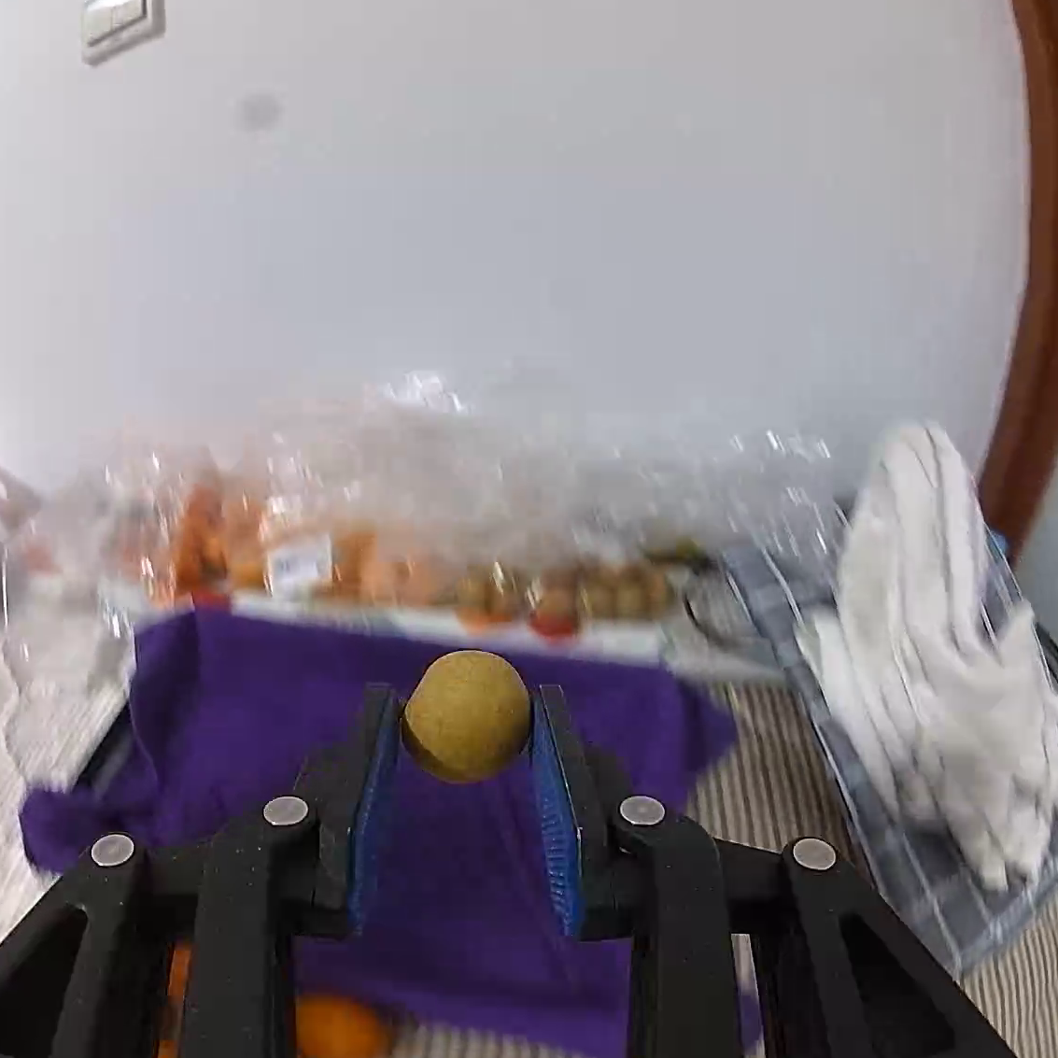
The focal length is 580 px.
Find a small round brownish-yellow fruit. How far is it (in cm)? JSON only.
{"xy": [466, 727], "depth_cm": 10.6}
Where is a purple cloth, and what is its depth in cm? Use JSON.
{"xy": [265, 723], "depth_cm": 33.0}
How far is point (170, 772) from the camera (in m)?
0.297
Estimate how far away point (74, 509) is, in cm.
41.9
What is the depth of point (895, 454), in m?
0.271
